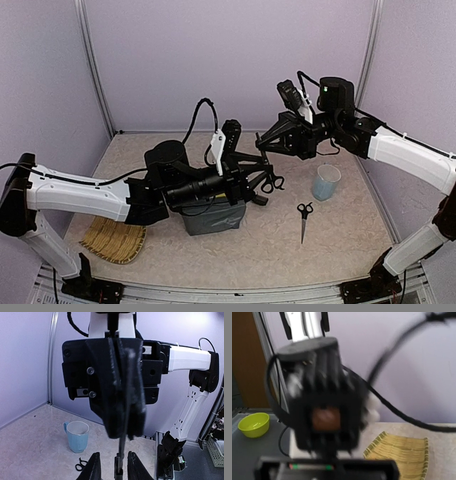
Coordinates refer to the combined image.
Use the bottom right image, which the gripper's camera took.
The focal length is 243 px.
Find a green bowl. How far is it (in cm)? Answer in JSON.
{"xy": [255, 424], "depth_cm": 88.6}
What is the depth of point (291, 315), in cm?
38.9
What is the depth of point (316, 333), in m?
0.363
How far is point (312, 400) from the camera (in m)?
0.105
